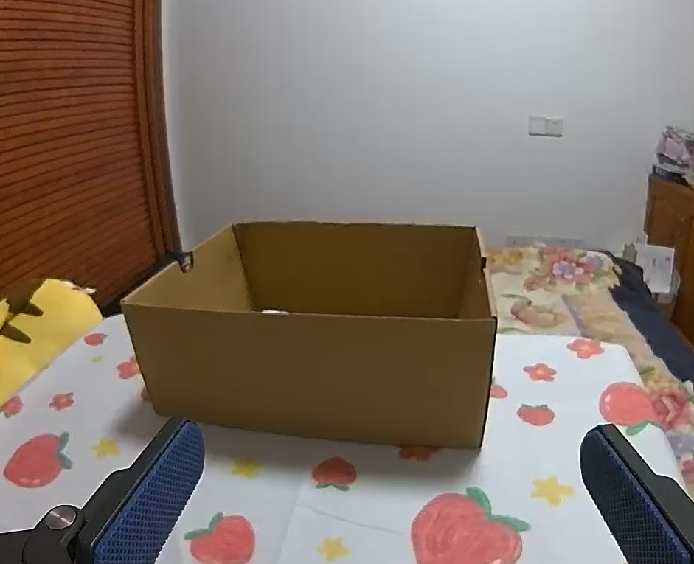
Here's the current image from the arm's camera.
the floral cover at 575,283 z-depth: 126 centimetres
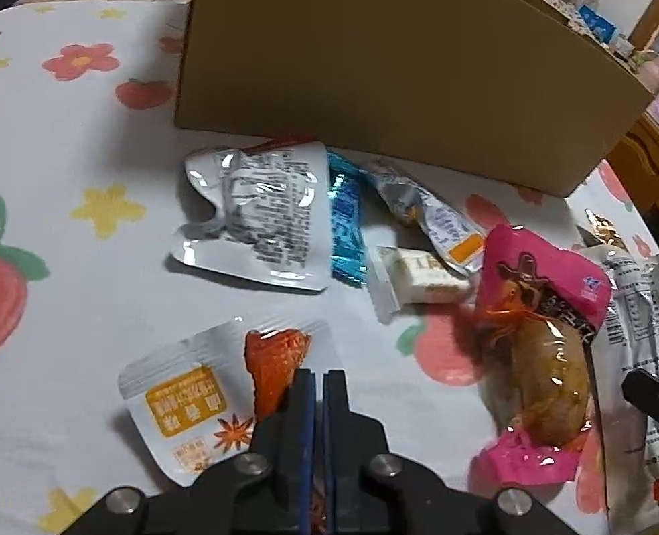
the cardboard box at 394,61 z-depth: 18 centimetres
